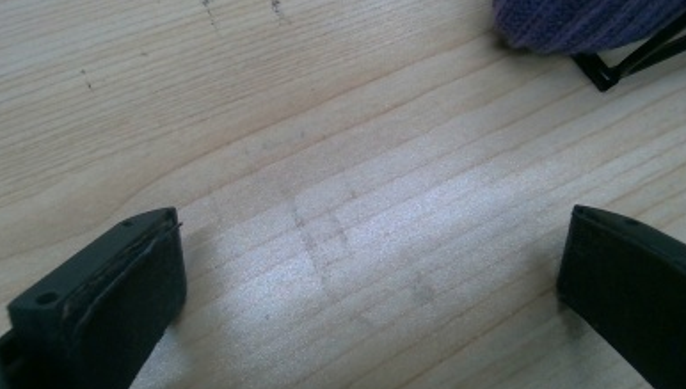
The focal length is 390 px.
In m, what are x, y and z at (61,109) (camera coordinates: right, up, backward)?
(-0.087, 0.026, -0.116)

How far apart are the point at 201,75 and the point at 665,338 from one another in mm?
129

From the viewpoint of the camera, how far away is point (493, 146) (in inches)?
4.61

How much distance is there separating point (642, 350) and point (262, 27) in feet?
0.426

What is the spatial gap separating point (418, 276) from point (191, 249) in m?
0.062

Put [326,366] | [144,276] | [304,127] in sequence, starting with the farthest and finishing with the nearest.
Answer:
[304,127] > [326,366] > [144,276]

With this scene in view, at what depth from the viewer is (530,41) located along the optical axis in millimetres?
115

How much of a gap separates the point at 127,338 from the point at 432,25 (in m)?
0.125

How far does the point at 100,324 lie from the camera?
0.201ft

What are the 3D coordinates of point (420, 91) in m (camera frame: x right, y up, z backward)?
(0.024, 0.032, -0.122)

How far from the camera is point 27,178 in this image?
0.109m

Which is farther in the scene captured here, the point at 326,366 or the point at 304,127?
the point at 304,127

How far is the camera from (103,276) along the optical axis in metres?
0.062

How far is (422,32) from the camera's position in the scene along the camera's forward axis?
0.129 meters

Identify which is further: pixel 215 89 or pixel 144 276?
pixel 215 89

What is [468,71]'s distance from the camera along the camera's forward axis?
12.5 centimetres

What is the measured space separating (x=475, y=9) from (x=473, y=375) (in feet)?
0.378

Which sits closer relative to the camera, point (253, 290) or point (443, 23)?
point (253, 290)

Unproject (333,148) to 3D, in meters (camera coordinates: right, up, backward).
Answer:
(-0.003, 0.014, -0.115)

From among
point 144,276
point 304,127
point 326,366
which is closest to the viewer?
point 144,276

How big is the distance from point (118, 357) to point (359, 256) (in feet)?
0.198

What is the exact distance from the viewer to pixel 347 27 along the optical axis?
0.129 m

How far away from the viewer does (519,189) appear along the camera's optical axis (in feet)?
0.371
